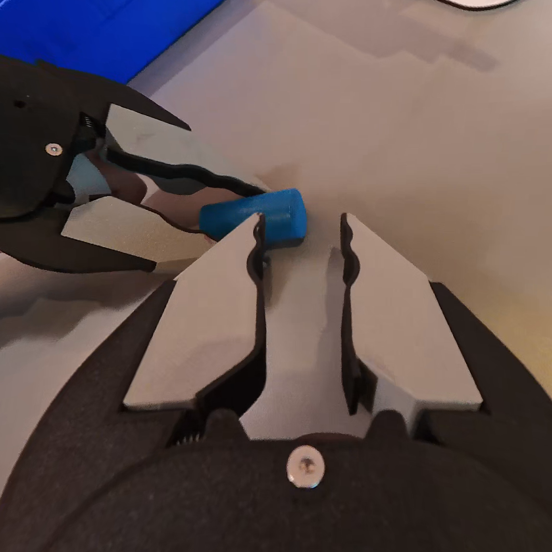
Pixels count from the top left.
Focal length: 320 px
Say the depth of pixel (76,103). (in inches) 6.0 inches.
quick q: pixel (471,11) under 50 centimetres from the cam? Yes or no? Yes.
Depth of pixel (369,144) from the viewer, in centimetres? 19.7 centimetres.
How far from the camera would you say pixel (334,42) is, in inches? 9.4 inches.
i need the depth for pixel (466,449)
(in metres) 0.056 metres.
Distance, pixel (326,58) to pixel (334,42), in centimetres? 1.8 centimetres.
